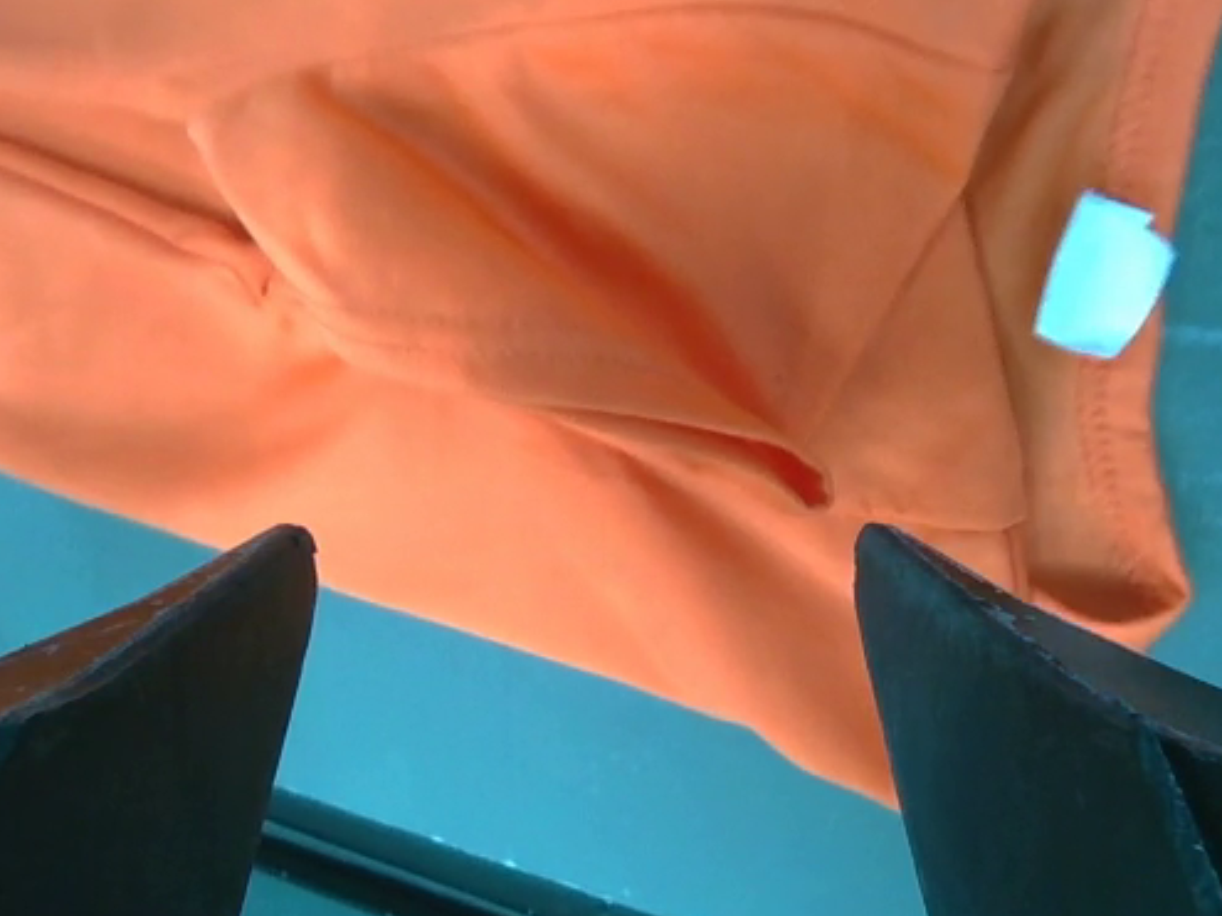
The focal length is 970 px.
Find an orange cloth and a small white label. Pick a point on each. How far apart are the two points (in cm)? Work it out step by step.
Orange cloth: at (544, 208), depth ≈ 20.5 cm
Small white label: at (1114, 262), depth ≈ 17.3 cm
Gap in the image plane ≈ 10.6 cm
Depth gap = 20.5 - 17.3 = 3.2 cm
Straight-line distance = √(gap in the image plane² + depth gap²) = √(10.6² + 3.2²) = 11.1 cm
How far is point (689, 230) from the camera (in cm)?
19.7
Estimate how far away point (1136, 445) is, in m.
0.183
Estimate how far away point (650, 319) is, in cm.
19.8
